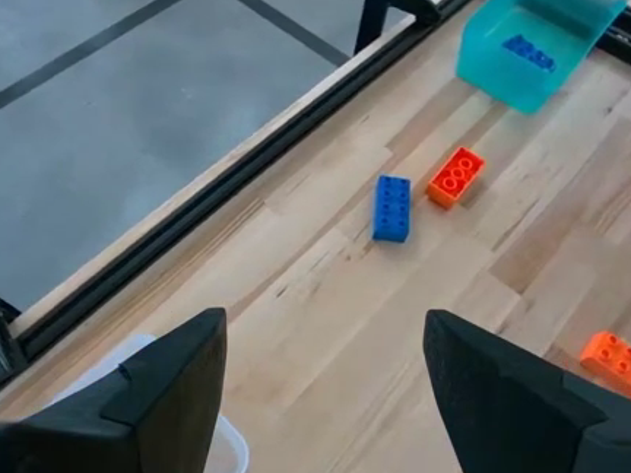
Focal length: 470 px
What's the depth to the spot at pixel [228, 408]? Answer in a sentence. That's 1.2ft.
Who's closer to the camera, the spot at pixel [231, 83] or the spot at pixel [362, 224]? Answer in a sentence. The spot at pixel [362, 224] is closest.
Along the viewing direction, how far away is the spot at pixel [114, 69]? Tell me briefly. Maybe 5.8ft.
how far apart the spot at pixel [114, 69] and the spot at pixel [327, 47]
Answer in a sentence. It comes to 2.7ft.
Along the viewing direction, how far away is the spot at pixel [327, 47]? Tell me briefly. About 6.2ft from the camera.
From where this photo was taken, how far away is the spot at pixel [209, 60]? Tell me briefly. Around 6.0ft.
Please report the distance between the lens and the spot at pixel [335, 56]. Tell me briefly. Looks like 6.1ft.
